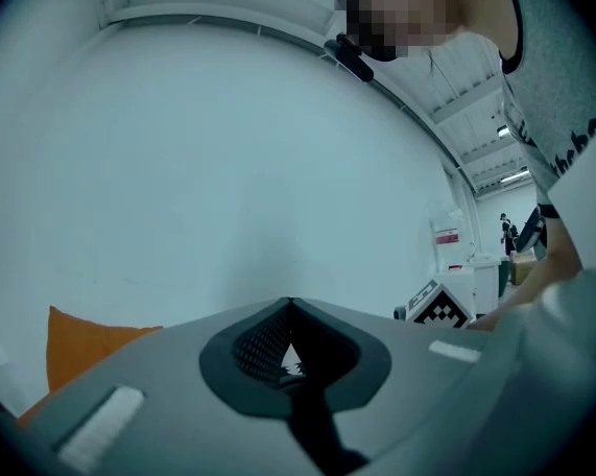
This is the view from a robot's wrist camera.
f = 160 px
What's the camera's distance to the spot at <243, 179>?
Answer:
Somewhere near 19.2 inches.
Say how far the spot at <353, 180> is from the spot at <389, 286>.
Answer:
I get 22.0 inches.
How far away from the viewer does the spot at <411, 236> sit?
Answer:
It's roughly 35.2 inches from the lens.
